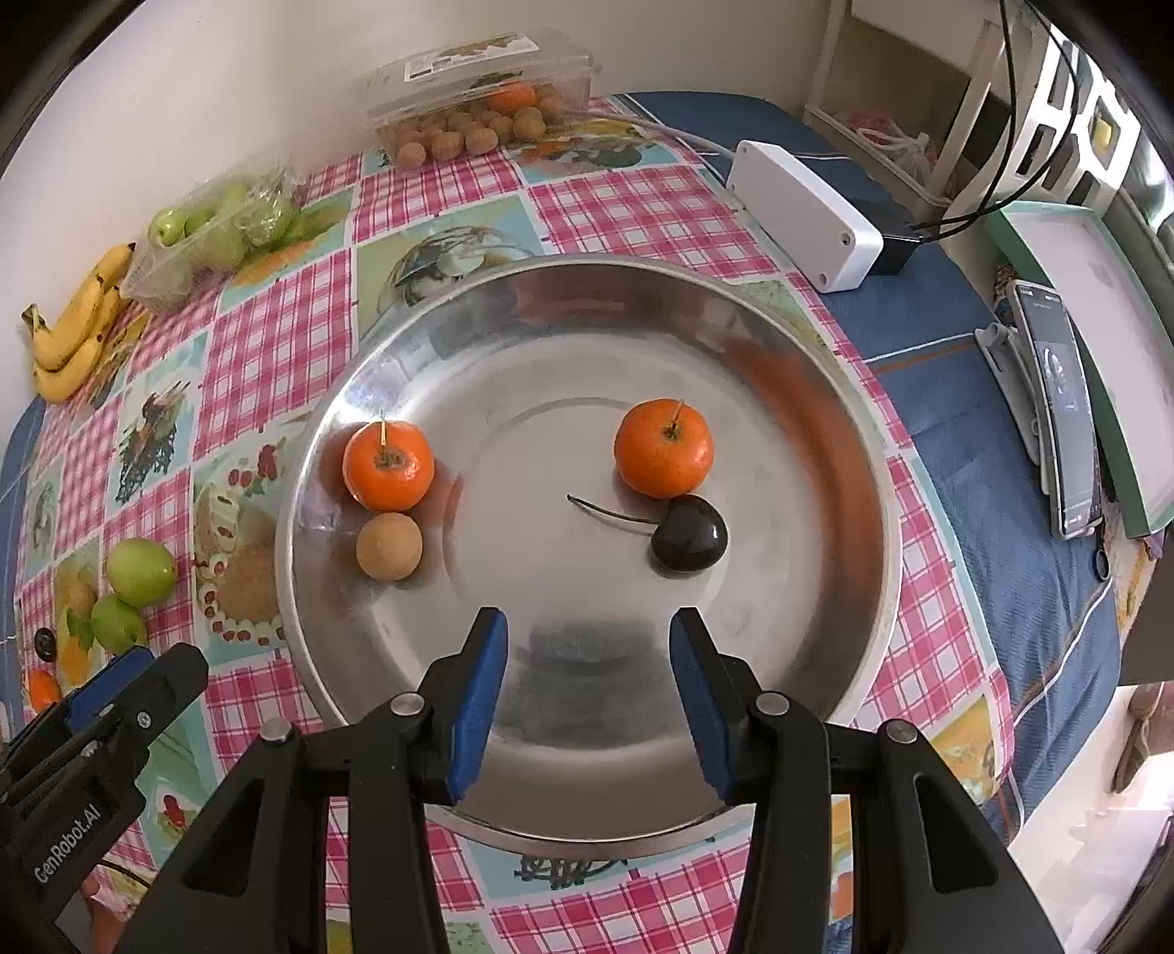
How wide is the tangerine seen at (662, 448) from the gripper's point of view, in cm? About 3.5 cm
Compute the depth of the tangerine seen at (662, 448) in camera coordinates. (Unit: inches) About 6.0 in
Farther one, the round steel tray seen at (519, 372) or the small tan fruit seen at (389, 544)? The round steel tray
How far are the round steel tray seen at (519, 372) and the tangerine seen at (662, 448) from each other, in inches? About 3.2 in
